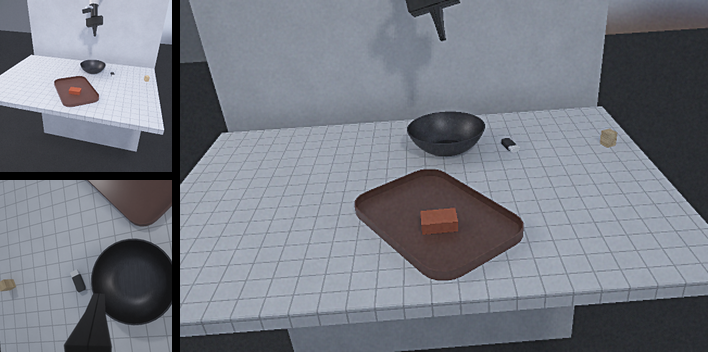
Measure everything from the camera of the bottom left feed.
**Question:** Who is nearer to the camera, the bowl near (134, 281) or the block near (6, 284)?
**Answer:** the bowl

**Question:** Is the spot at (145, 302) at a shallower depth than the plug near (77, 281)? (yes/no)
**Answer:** yes

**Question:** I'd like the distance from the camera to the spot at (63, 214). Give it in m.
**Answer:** 0.435 meters

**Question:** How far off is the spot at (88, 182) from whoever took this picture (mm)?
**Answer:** 411 millimeters

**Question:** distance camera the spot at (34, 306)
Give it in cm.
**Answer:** 45.6 centimeters

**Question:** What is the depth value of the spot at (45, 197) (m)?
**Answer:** 0.462 meters

